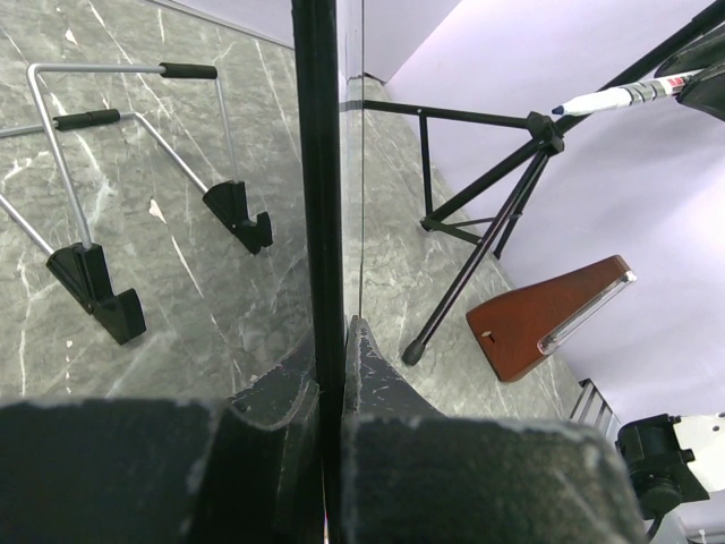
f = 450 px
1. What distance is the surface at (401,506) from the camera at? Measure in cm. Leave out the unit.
3.0
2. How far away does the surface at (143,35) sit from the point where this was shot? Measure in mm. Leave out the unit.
476
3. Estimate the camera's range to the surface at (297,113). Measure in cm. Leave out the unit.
60.6
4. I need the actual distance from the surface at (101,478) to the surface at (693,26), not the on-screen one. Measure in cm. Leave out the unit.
60.5
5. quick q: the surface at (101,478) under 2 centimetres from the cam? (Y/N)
N
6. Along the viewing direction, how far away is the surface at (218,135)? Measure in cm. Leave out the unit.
47.1
